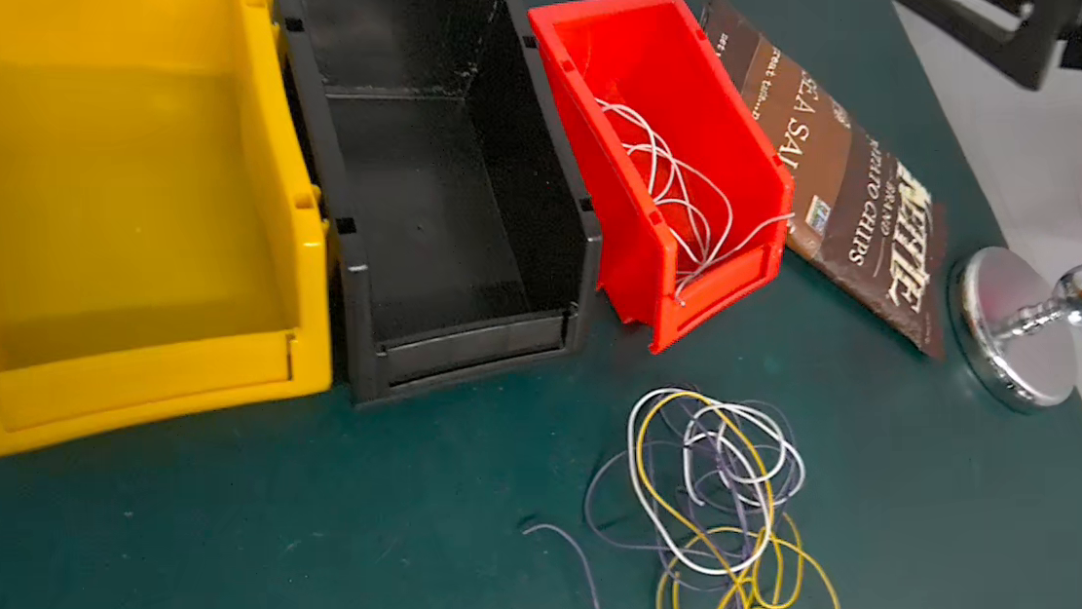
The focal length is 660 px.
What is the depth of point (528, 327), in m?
0.32
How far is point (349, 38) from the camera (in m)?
0.32
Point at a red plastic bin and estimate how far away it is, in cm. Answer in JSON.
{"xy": [624, 47], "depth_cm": 41.8}
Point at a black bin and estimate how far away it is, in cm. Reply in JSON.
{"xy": [436, 149], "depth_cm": 37.4}
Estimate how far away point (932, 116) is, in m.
0.68
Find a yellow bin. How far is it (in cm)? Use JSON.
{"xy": [92, 222], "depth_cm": 28.2}
